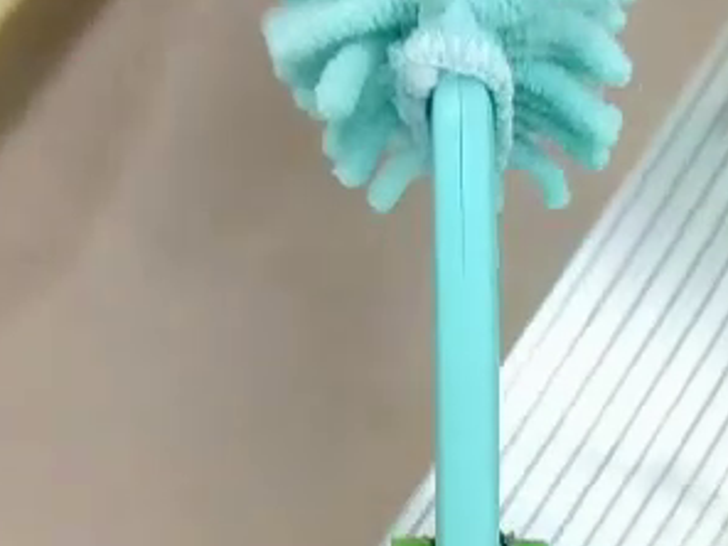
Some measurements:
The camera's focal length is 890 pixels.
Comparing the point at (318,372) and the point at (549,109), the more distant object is the point at (318,372).
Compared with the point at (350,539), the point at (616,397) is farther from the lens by 18.1 centimeters.
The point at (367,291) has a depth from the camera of 66.9 centimeters.
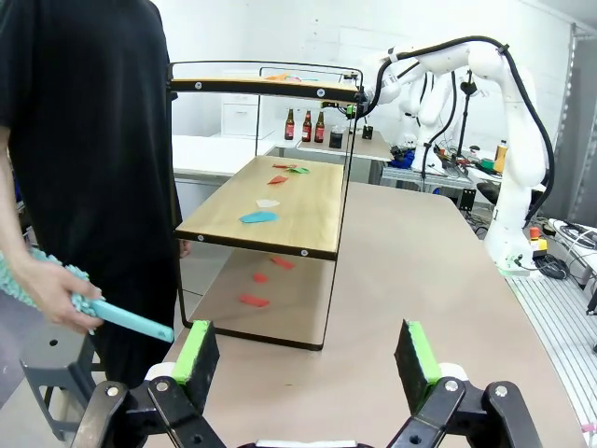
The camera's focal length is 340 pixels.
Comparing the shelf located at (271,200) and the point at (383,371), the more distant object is the shelf located at (271,200).
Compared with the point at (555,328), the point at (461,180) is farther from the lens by 126.1 centimeters.
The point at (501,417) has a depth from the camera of 7.7 centimeters.
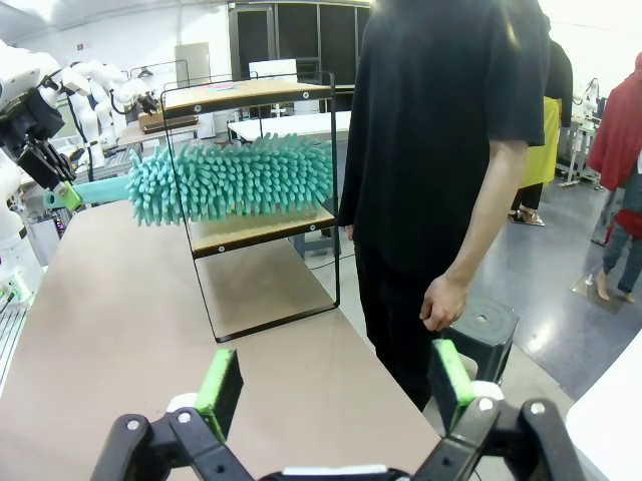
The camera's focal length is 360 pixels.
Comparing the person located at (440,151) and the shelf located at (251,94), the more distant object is the person.
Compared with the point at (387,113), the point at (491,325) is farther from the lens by 53.1 centimeters.
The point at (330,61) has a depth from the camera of 754.6 centimeters.
